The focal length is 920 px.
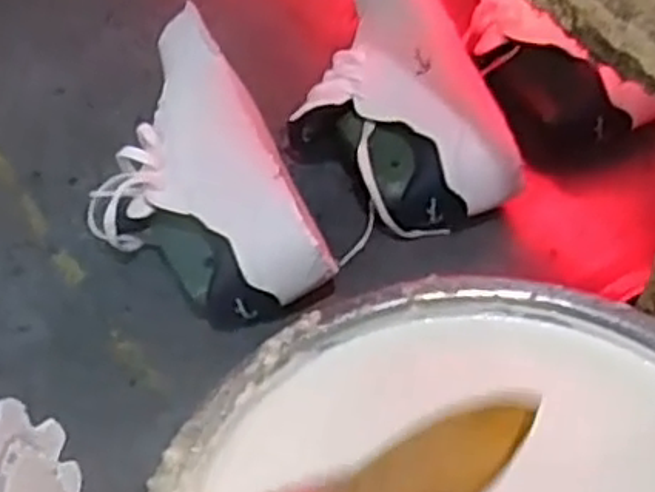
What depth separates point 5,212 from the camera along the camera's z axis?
2.390 feet

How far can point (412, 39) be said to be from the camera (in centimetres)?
73.1

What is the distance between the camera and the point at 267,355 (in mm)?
493

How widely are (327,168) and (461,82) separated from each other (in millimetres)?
131

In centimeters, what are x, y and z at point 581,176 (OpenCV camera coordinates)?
(20.1, -5.4, 74.1)

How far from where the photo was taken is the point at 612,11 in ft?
1.52

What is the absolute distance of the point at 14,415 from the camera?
0.30 metres

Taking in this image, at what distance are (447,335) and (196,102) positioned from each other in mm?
283

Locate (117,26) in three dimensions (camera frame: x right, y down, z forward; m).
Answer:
(-0.195, -0.203, 0.864)

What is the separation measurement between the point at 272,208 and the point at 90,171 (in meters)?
0.21

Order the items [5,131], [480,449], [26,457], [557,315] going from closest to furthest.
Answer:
[480,449] < [26,457] < [557,315] < [5,131]

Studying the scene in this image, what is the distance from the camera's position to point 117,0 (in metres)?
0.89

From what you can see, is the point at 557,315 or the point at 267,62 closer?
the point at 557,315

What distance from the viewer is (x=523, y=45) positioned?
735 millimetres

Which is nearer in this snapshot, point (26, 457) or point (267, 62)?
point (26, 457)

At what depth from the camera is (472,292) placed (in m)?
0.52

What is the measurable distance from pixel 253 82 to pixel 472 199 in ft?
0.74

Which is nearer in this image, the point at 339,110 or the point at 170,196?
the point at 170,196

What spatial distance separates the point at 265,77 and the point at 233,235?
211 mm

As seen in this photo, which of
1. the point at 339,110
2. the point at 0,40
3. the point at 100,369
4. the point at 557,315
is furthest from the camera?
the point at 0,40

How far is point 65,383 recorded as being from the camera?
0.63m

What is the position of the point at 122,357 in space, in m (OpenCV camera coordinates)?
(-0.146, 0.079, 0.644)

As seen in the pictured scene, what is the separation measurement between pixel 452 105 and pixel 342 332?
235mm
